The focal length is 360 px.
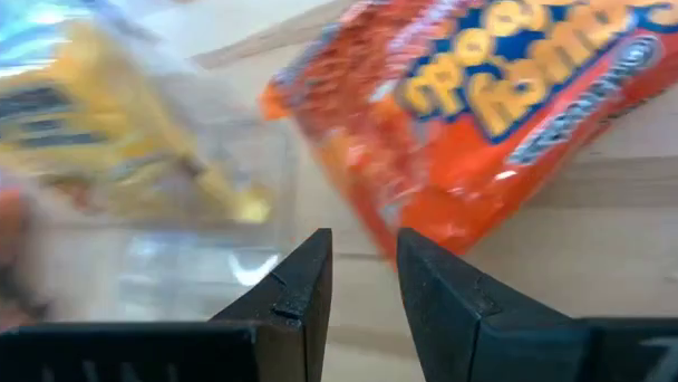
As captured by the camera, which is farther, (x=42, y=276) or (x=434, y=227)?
(x=42, y=276)

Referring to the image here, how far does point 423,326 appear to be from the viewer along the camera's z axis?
8.3 centimetres

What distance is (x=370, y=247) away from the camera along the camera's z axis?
0.613ft

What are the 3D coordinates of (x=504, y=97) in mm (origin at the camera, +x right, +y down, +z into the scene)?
(56, -32, 122)

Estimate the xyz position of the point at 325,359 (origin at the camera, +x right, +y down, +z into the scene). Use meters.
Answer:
(-0.007, 0.090, 0.195)

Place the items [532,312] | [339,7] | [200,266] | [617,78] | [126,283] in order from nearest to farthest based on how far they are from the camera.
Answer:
[532,312] < [617,78] < [339,7] < [200,266] < [126,283]

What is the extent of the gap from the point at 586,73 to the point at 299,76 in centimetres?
10.7

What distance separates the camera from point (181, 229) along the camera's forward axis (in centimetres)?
25.1

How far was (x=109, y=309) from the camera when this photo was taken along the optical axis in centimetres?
28.2

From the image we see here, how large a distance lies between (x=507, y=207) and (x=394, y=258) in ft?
0.15

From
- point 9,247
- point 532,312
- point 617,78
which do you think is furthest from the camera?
point 9,247

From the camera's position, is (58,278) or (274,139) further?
(58,278)

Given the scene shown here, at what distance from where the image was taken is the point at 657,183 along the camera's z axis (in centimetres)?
13.6

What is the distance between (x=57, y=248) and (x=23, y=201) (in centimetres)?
5.5

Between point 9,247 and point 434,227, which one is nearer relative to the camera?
point 434,227

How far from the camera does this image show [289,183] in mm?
212

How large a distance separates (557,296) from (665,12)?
4.13 inches

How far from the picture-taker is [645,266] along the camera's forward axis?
13.6 centimetres

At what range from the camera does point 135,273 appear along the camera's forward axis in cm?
27.0

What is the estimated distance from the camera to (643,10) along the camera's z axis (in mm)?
107

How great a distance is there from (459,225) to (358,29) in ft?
0.29

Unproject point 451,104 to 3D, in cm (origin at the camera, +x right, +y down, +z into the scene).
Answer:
(4.0, -3.1, 13.0)

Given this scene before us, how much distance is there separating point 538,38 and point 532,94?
1.9 centimetres
